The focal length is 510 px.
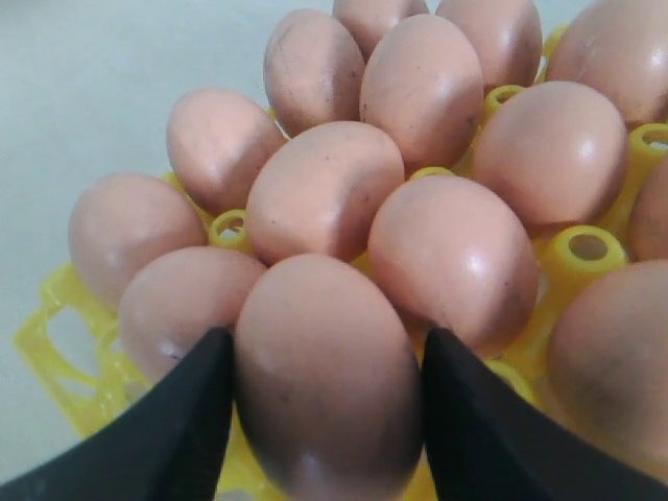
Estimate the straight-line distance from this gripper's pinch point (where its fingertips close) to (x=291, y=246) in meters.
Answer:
0.039

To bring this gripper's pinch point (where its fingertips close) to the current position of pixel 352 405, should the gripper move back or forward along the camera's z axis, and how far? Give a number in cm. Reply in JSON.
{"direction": "back", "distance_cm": 2.6}

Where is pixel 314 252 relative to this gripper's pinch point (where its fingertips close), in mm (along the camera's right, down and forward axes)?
(-5, -25, 26)

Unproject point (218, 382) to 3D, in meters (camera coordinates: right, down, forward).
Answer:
(-0.022, 0.030, 0.101)

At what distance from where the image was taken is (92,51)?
0.400 meters

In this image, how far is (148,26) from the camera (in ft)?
1.330

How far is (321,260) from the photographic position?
0.117 meters

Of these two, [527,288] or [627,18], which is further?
[627,18]

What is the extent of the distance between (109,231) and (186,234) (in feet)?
0.076

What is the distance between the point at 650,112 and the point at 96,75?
350 millimetres

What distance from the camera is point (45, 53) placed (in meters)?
0.419

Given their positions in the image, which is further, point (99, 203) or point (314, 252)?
point (99, 203)

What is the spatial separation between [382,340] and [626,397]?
1.89 inches

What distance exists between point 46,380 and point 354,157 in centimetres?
13.6

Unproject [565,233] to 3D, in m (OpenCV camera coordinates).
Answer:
(0.059, 0.001, 0.132)

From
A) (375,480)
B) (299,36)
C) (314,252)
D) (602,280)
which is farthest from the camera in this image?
(299,36)

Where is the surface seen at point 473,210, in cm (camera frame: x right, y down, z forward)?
(3.4, -0.4, 12.4)

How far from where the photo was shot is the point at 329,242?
0.481 ft

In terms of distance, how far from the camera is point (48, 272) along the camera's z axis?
252 millimetres

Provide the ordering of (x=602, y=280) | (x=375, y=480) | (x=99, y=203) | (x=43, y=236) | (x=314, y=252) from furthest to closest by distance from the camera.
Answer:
(x=43, y=236) > (x=99, y=203) > (x=314, y=252) > (x=602, y=280) > (x=375, y=480)

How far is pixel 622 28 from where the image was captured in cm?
16.1

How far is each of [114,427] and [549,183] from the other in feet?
0.383

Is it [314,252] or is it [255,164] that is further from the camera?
[255,164]

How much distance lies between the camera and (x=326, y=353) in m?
0.097

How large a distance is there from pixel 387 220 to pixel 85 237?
0.329ft

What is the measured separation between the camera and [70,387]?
0.645 feet

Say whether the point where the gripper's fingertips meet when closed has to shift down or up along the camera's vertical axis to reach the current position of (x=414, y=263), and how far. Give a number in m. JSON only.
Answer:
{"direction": "up", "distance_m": 0.024}
